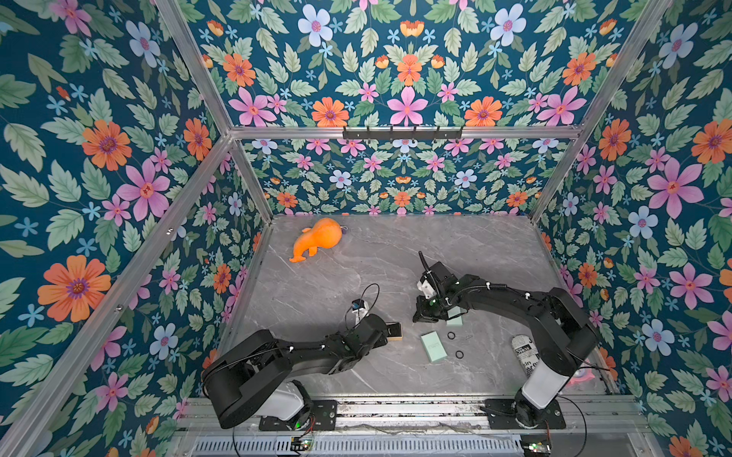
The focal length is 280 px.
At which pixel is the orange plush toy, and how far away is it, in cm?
(326, 233), 108.3 cm
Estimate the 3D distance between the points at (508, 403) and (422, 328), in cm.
30.9
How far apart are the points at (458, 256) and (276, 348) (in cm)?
78.3
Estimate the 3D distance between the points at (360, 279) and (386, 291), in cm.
11.0
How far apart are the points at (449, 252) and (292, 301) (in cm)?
61.5
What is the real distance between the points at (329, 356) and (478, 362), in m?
0.487
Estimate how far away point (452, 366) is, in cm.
83.8
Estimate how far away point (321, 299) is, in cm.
98.2
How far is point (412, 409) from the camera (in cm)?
77.1
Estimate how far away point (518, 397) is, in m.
0.673
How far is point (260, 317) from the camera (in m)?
0.940
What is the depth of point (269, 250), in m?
1.119
